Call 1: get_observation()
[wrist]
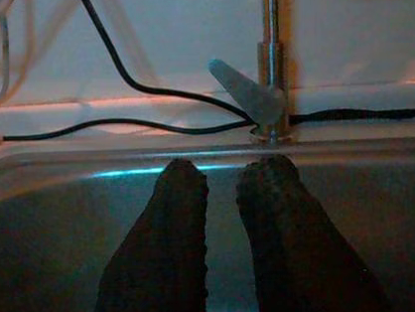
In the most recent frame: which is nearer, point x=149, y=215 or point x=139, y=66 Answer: point x=149, y=215
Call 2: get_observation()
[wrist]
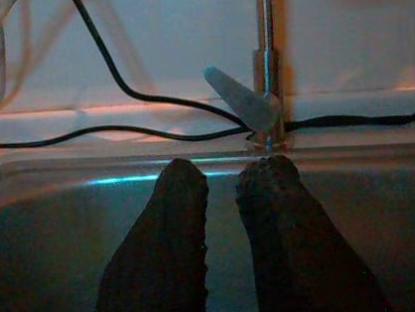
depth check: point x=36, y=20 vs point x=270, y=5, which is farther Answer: point x=36, y=20
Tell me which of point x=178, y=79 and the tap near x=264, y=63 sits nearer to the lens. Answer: tap near x=264, y=63
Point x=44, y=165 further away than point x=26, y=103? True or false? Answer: False
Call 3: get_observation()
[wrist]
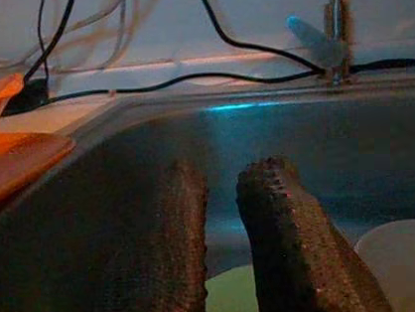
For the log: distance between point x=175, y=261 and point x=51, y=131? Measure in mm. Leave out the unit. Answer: 414
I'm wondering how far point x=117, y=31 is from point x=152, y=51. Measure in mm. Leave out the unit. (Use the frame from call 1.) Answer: 40
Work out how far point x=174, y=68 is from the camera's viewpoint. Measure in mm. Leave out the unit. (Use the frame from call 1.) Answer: 405
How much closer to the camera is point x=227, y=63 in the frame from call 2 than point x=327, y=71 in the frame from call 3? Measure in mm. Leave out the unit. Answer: 61
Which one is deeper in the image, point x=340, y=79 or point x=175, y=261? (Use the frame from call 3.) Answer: point x=340, y=79
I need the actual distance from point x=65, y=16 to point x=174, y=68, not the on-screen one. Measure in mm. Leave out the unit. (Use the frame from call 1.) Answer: 121
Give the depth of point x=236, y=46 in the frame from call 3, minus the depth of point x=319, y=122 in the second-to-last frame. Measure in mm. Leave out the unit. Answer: 118
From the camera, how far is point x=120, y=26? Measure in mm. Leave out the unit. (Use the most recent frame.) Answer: 538
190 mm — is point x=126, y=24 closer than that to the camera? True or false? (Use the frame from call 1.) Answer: False
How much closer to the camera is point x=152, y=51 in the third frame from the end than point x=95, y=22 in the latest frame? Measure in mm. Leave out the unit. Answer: 139
